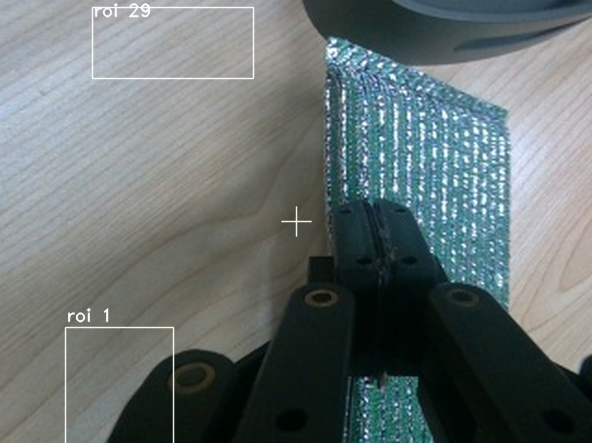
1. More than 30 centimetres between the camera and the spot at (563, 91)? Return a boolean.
False
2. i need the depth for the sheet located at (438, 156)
14.5 centimetres.
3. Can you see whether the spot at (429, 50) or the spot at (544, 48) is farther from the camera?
The spot at (544, 48).
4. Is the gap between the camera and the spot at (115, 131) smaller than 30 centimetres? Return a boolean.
True
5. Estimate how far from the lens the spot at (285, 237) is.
14.5 centimetres.
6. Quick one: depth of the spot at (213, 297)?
14.1 centimetres.
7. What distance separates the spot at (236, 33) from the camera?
14.0 centimetres.
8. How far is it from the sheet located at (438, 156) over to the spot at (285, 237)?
6.4 centimetres.
